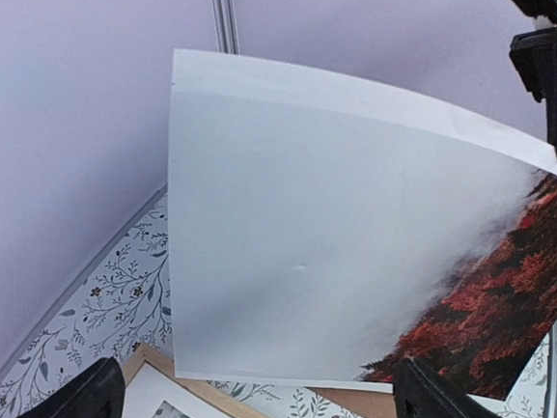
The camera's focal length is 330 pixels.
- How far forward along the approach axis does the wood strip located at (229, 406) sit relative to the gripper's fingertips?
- 14.1 cm.
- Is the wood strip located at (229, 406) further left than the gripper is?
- Yes.
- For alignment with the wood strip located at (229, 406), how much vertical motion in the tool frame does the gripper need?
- 25.0 cm down.
